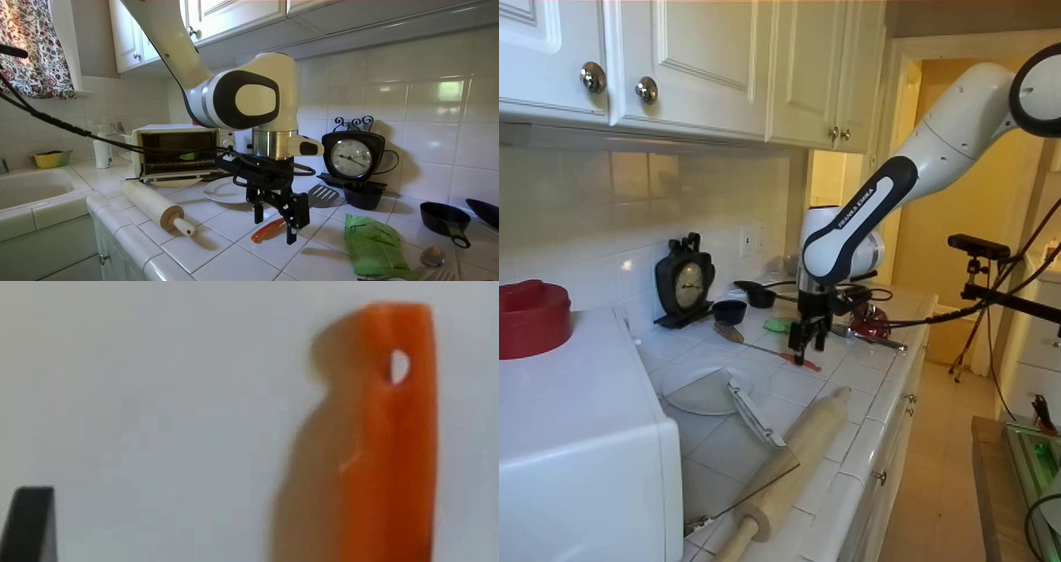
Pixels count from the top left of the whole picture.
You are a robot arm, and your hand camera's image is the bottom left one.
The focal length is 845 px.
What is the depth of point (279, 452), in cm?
16.9
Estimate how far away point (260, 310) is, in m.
0.160
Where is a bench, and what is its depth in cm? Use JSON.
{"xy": [133, 372], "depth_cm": 16.4}
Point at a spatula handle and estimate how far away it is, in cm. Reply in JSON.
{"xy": [390, 509], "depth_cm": 16.2}
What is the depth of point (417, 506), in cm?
16.1
